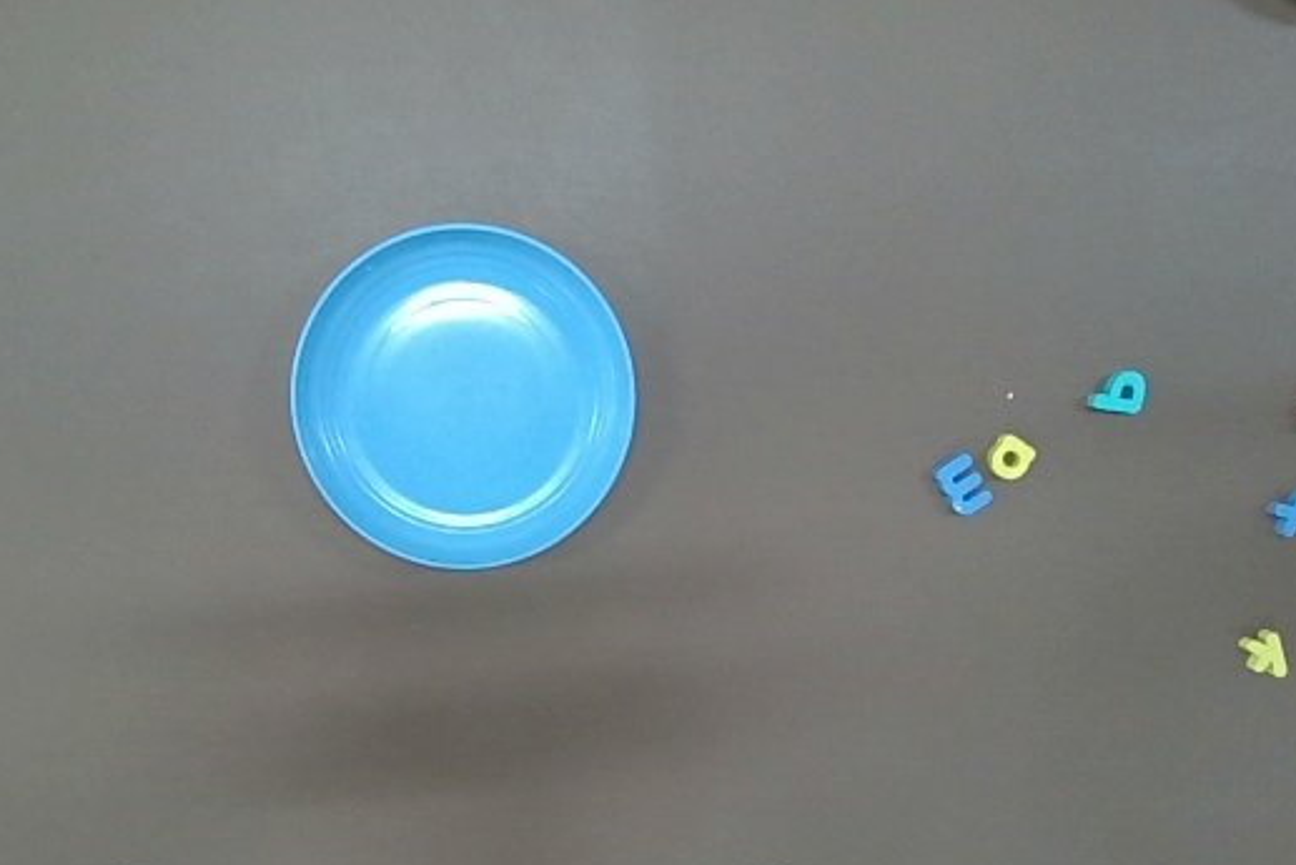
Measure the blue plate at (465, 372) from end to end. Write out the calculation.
Physical size ≈ 19.6 cm
Opposite edges: (462, 226), (462, 567)
Size in pixels = 567 − 226 = 341 px
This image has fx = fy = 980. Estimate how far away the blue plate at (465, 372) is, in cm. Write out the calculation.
Distance from the camera = focal length × physical size ÷ size in pixels = 980 × 19.6 ÷ 341 = 56.3 cm
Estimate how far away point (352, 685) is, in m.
0.610
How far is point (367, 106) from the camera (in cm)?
54.8
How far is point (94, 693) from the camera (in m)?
0.603
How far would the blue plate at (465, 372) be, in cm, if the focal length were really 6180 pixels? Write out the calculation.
Distance from the camera = focal length × physical size ÷ size in pixels = 6180 × 19.6 ÷ 341 = 355.2 cm
